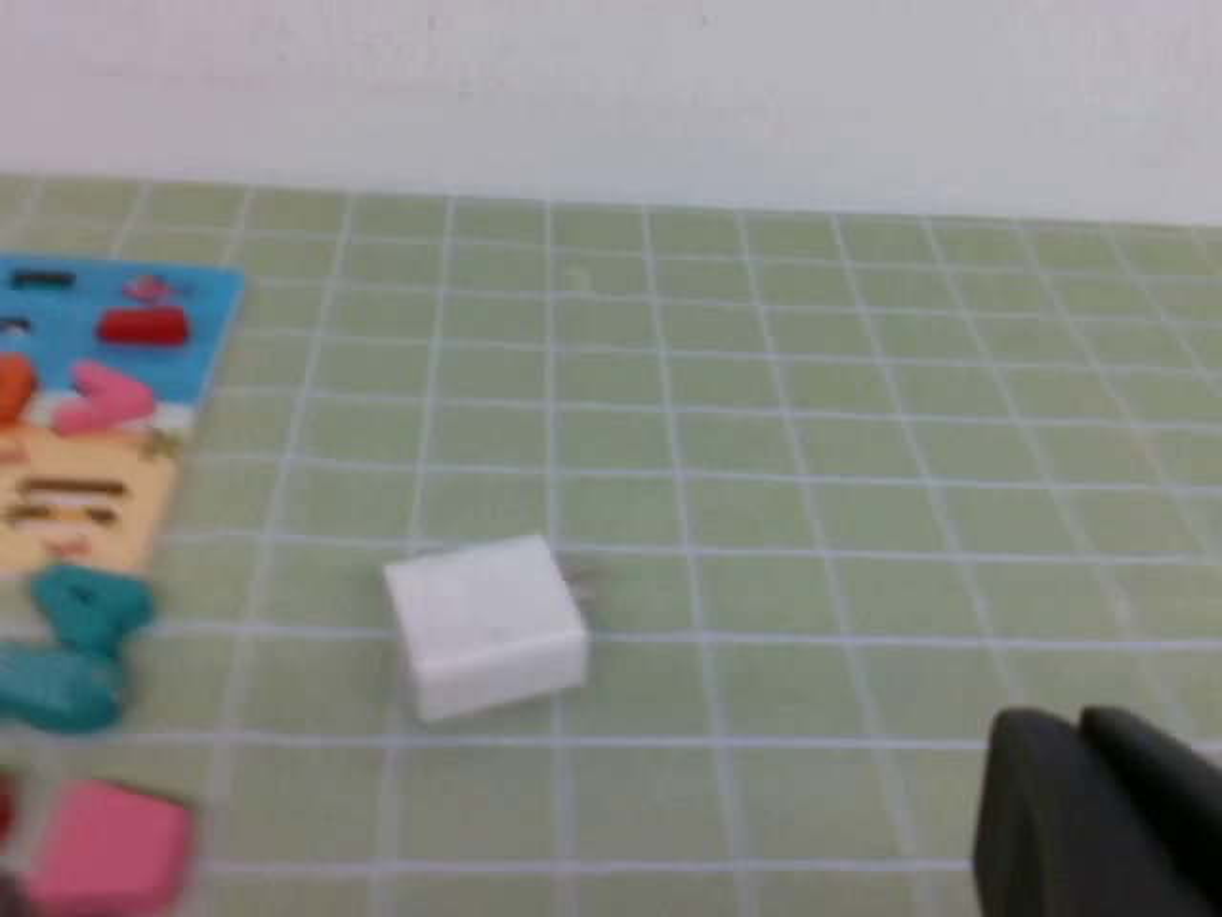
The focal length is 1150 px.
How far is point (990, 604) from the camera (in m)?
0.338
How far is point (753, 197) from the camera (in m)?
0.482
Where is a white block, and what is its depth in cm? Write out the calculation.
Location: (487, 623)
Edge pixels: (403, 645), (575, 603)
Size in pixels = sqrt((575 - 403)**2 + (645 - 603)**2) = 177 px
Physical size ~ 4.5 cm
Depth = focal length * physical size / size in pixels = 1150 * 4.5 / 177 = 29.2 cm
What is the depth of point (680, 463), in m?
0.371
